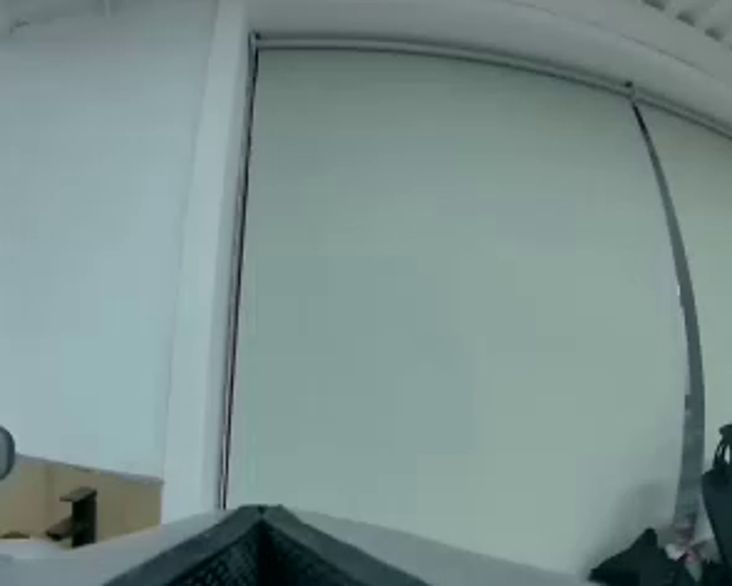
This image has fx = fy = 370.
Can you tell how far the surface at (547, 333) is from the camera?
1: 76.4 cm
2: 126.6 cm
2
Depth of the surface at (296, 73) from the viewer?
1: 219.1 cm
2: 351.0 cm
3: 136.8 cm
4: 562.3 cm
3
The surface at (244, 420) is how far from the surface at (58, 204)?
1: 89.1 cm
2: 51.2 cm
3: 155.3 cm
1
